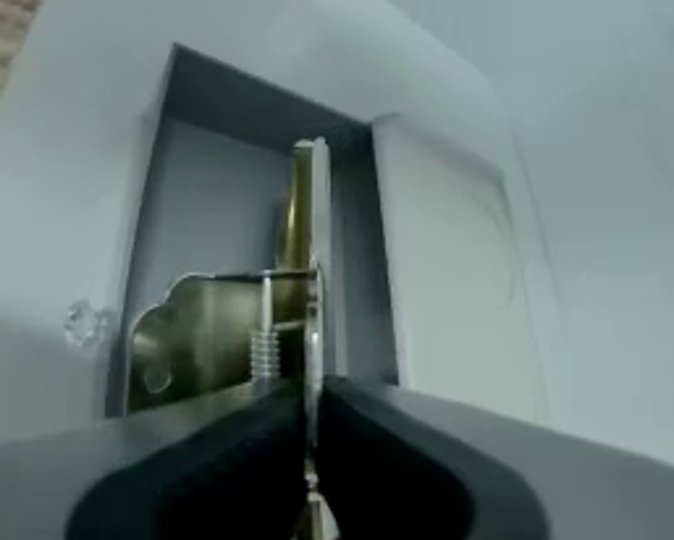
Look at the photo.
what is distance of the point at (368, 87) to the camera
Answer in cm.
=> roughly 35.0 centimeters
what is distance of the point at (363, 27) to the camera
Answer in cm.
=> roughly 37.3 centimeters
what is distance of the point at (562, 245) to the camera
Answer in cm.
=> roughly 52.0 centimeters
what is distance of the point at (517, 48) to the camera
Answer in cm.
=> roughly 57.9 centimeters
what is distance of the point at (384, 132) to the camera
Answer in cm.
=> roughly 21.4 centimeters
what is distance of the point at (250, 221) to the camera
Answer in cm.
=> roughly 21.6 centimeters
